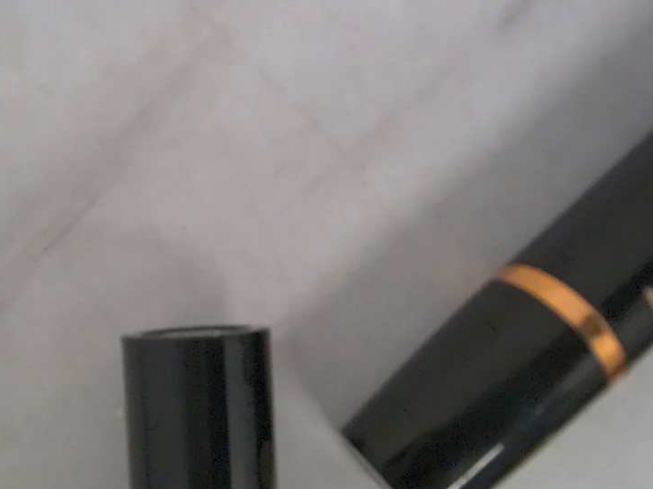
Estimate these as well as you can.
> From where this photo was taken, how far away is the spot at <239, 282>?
Looks like 8.9 centimetres.
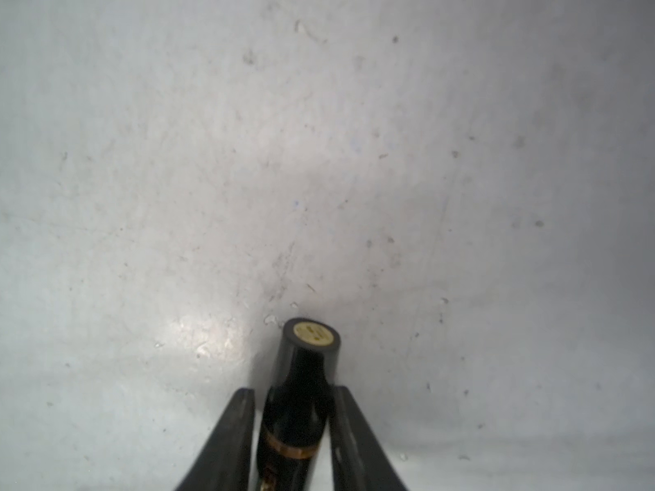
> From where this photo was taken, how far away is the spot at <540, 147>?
Looks like 8.6 centimetres.
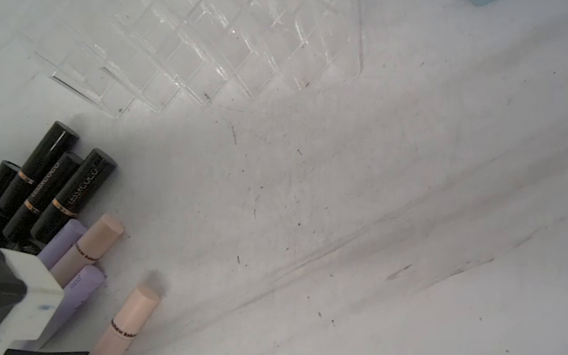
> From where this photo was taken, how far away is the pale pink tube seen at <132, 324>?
Looks like 25.9 centimetres.
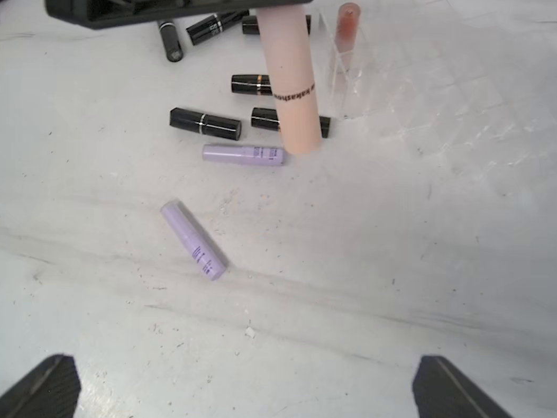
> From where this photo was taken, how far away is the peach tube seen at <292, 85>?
Looks like 18.0 centimetres.
